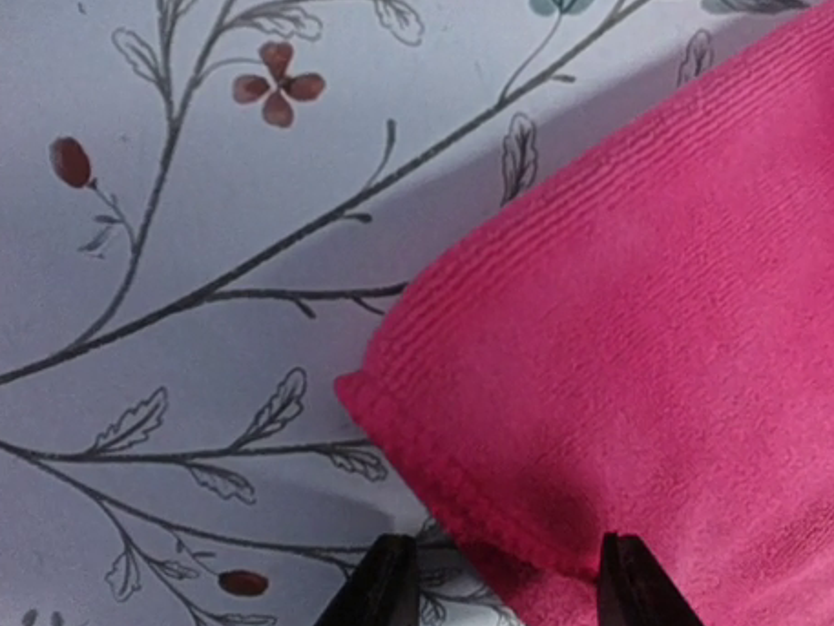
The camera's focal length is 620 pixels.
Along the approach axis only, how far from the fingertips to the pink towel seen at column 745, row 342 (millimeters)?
23 millimeters forward.
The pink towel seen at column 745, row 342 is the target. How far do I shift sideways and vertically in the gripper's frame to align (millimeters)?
Go 41 millimeters right and 28 millimeters up.
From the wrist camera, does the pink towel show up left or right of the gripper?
Confirmed: right.
